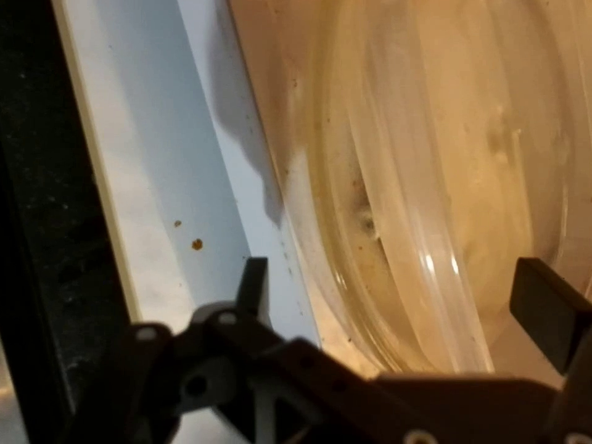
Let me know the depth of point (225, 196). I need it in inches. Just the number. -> 10
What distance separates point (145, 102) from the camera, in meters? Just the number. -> 0.22
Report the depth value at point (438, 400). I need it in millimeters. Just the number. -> 89
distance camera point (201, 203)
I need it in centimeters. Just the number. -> 24
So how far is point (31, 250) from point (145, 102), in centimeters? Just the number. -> 11
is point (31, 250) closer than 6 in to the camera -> No
